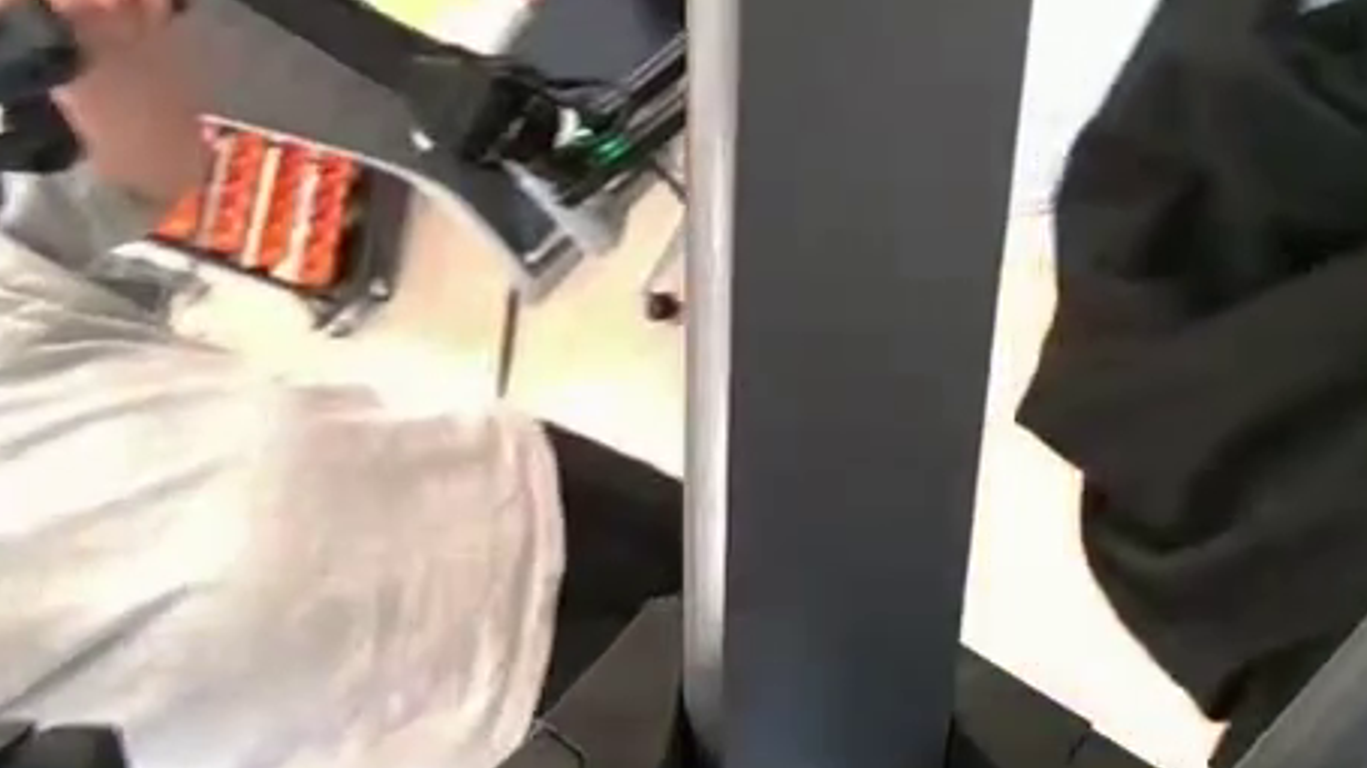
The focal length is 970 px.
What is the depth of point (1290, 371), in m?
0.302
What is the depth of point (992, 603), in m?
0.446
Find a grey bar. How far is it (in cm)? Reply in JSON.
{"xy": [859, 34], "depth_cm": 5.6}
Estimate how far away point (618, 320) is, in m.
2.348
